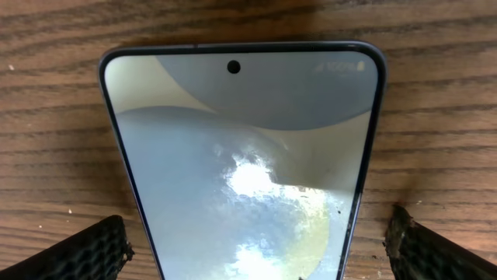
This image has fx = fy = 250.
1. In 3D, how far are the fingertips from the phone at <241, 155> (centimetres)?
3.3
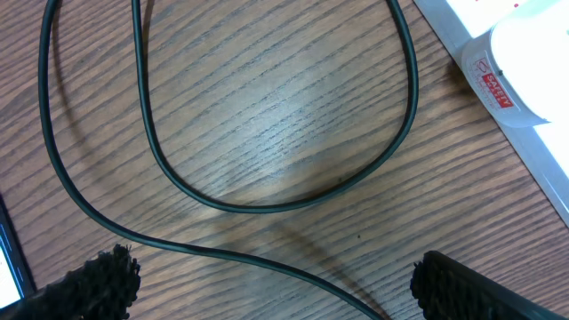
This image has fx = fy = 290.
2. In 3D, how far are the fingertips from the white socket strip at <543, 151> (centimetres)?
14.8
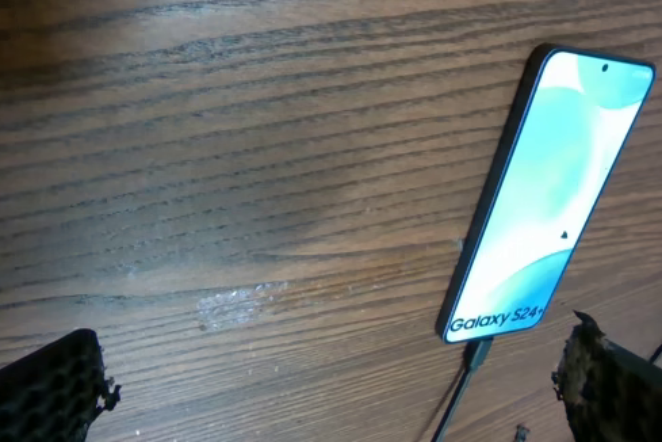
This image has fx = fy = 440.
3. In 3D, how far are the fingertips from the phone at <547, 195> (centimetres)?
16.7
